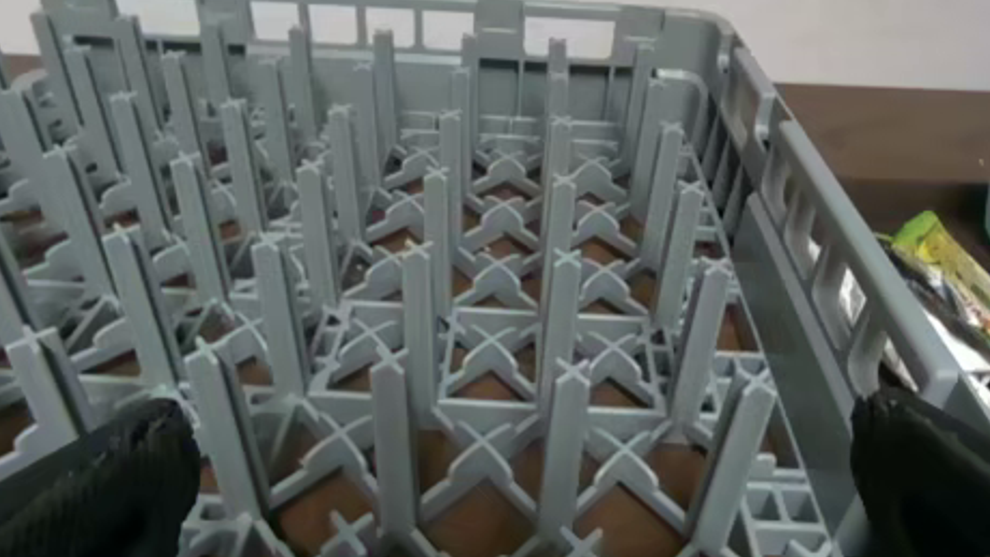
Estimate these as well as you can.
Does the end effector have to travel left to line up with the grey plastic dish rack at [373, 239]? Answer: Yes
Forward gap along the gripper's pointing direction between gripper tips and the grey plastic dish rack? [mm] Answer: ~266 mm
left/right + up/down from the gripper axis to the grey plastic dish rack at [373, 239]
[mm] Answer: 78 mm left / 125 mm down
